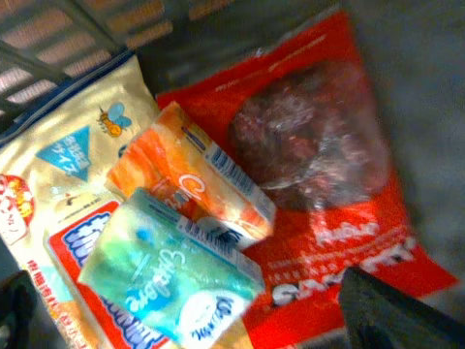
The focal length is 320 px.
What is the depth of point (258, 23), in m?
0.18
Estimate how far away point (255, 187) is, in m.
0.15
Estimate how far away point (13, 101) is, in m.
0.17
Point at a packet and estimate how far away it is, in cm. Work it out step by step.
Location: (172, 274)
Edge pixels: (104, 231), (238, 316)
Apparent span = √((238 − 104)² + (316 − 231)²) = 159 px
Real span ≈ 7.3 cm
Depth = focal length × real span / apparent span = 320 × 7.3 / 159 = 14.7 cm
